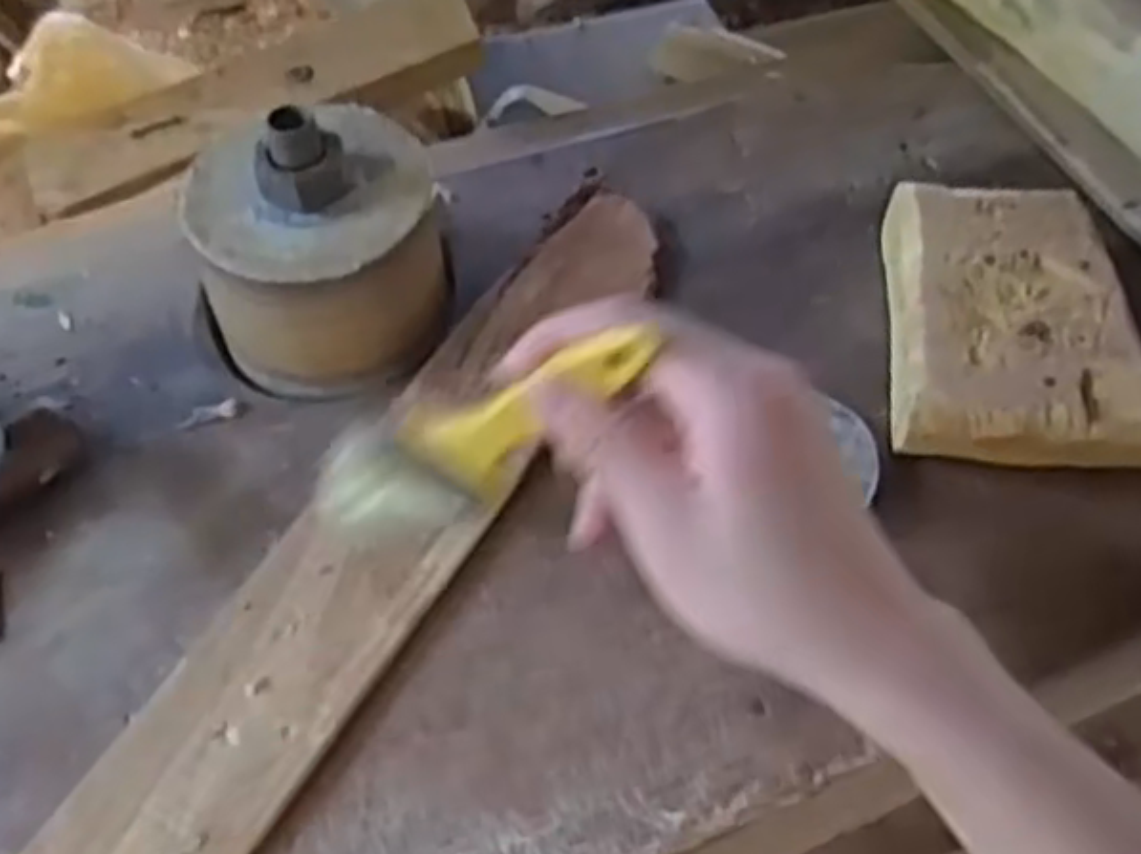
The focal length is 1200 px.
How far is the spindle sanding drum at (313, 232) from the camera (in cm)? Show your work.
Opposite edges: (317, 104), (317, 397)
Physical size ≈ 12.3 cm
Apparent size = 397 − 104 = 293 px
Distance from the camera = focal length × physical size / apparent size = 1200 × 12.3 / 293 = 50.4 cm
